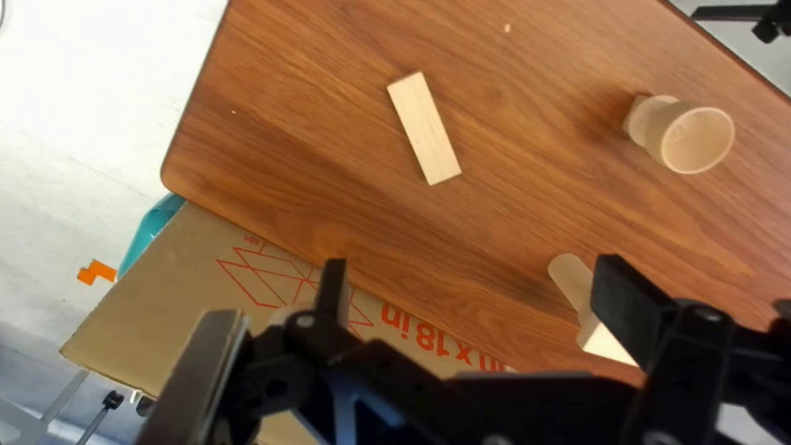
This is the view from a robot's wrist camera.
Measured side to side, is the cup larger than 7 centimeters? (Y/N)
Answer: N.
How far away does the cup sit from the point where this was shot, in cm?
Answer: Approximately 30.8 centimeters.
